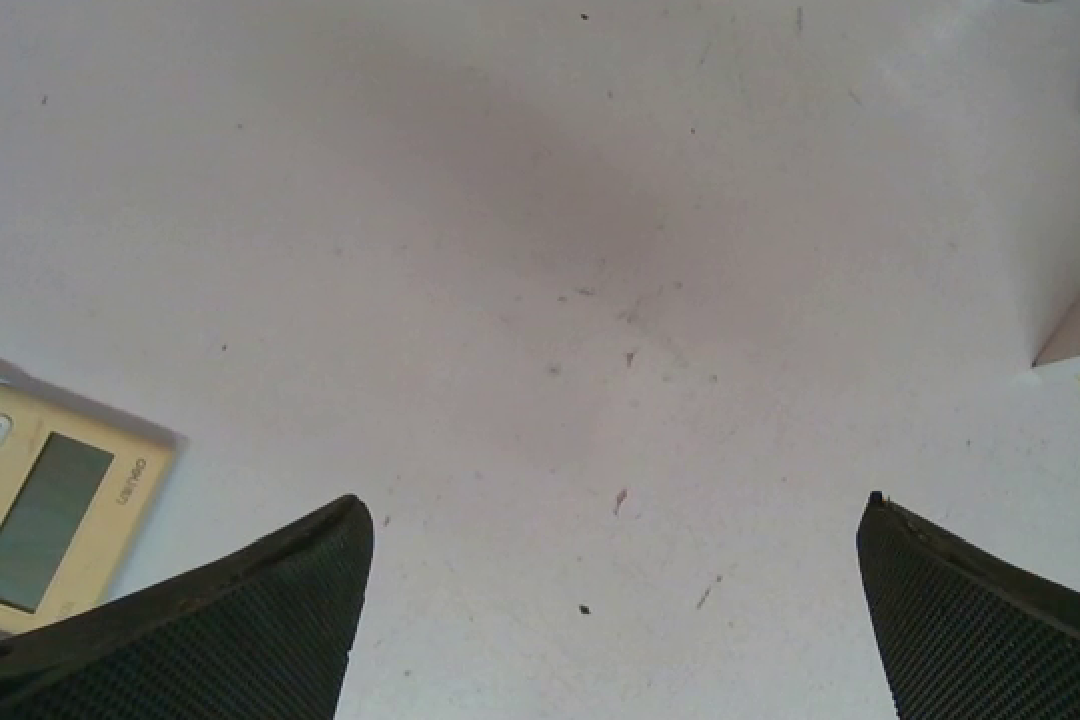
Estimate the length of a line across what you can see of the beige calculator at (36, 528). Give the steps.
Actual size ≈ 7.9 cm
Opposite edges: (0, 628), (79, 411)
Apparent size = √((79 - 0)² + (628 - 411)²) = 231 px
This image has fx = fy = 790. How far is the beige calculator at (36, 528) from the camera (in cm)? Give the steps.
Distance from the camera = focal length · actual size / apparent size = 790 · 7.9 / 231 = 27.0 cm
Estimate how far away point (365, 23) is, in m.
0.34
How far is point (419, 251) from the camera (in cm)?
33.3
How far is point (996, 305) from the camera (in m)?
0.40
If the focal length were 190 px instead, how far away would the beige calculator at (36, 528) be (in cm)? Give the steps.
Distance from the camera = focal length · actual size / apparent size = 190 · 7.9 / 231 = 6.5 cm
